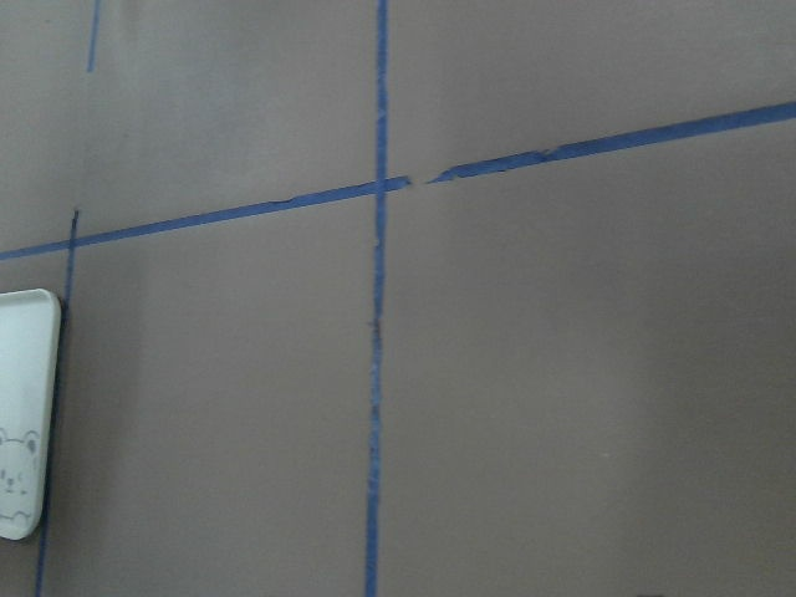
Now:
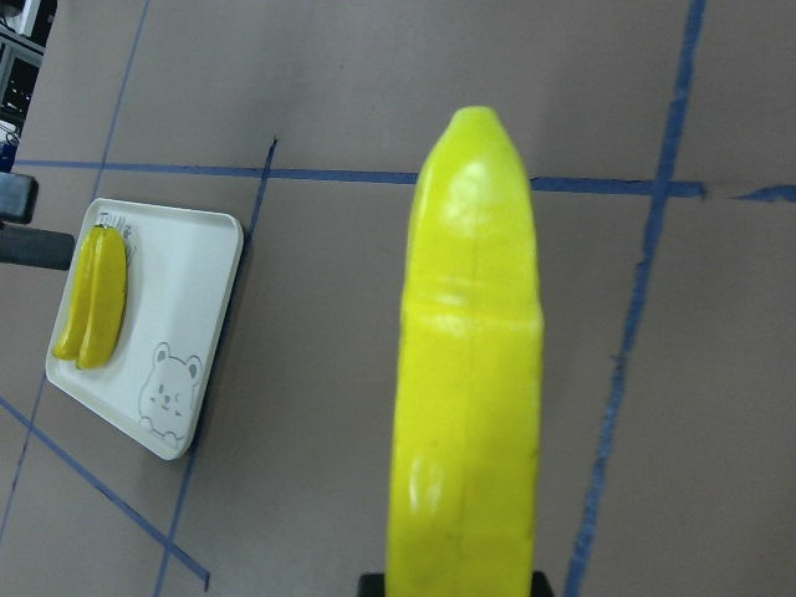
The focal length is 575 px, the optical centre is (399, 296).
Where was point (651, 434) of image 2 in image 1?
[406, 376]
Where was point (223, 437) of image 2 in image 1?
[71, 499]
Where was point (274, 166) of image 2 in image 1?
[79, 235]
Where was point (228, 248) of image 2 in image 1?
[45, 320]
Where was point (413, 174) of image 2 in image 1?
[200, 216]
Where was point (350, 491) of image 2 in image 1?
[192, 507]
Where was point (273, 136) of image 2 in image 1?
[73, 208]
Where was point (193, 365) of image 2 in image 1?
[31, 440]
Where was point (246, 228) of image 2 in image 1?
[62, 297]
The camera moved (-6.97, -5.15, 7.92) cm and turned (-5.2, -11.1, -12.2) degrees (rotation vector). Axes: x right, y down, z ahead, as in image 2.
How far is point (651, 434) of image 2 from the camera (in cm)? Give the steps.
In image 1: (406, 376)
Lens distortion: small
With the camera's turn undone = (406, 376) rotated by (5.2, 11.1, 12.2) degrees = (506, 336)
Disparity in x = 506 - 651 = -145 px
Pixels from centre = 506 - 399 = 107 px
Depth = (focal length × move right - pixels from centre × move ahead) / disparity = (575 × (-6.97) - 107 × 7.92) / (-145) = (-4007.75 - 847.44) / (-145) = -4855.19 / (-145) = 33.5 cm
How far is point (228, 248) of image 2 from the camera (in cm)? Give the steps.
In image 1: (45, 320)
Lens distortion: small
With the camera's turn undone = (45, 320) rotated by (5.2, 11.1, 12.2) degrees = (190, 210)
Disparity in x = 190 - 228 = -38 px
Pixels from centre = 190 - 399 = -209 px
Depth = (focal length × move right - pixels from centre × move ahead) / disparity = (575 × (-6.97) - (-209) × 7.92) / (-38) = (-4007.75 - (-1655.28)) / (-38) = -2352.47 / (-38) = 61.9 cm
